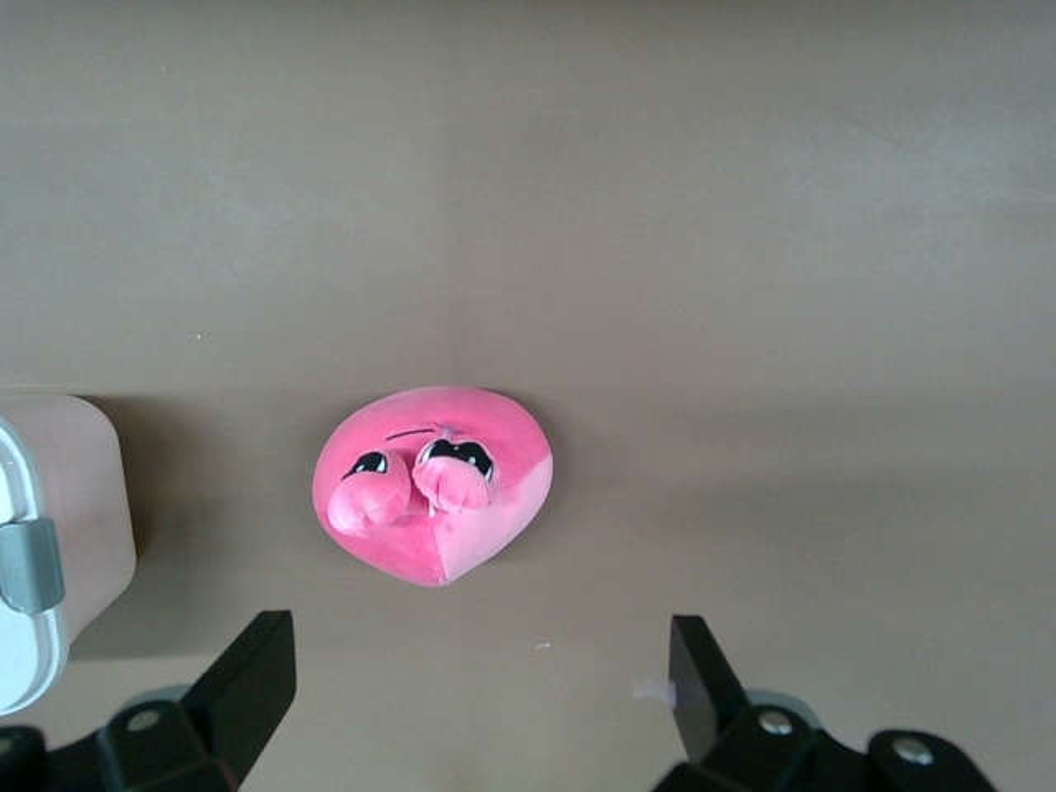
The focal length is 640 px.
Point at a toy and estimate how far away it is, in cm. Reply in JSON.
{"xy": [434, 474], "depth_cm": 39.2}
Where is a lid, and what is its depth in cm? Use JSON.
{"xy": [35, 647], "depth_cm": 44.3}
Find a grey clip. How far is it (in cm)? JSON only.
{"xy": [30, 565], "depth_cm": 42.4}
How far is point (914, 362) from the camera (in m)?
0.564
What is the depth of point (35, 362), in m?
0.563
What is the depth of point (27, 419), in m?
0.458
